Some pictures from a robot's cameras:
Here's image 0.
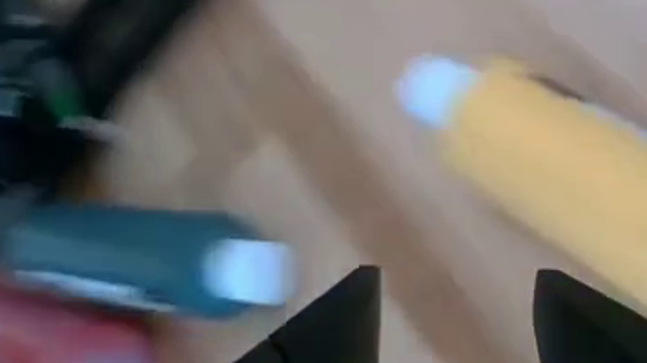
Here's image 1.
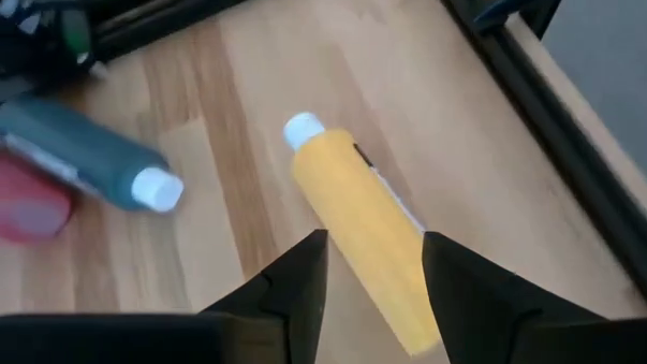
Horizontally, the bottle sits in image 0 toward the right.
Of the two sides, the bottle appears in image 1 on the left.
